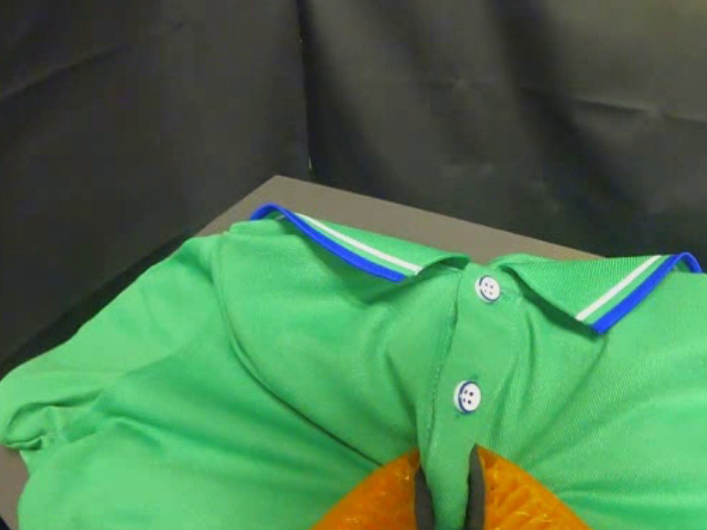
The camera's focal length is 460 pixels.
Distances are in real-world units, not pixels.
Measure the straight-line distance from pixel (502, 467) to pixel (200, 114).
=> 680 mm
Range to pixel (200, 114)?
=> 644 mm
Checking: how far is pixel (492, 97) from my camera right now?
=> 694 mm
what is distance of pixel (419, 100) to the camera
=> 730 mm
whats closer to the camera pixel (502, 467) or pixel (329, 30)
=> pixel (502, 467)
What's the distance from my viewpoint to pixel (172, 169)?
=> 658 mm
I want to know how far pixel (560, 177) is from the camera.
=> 732 mm
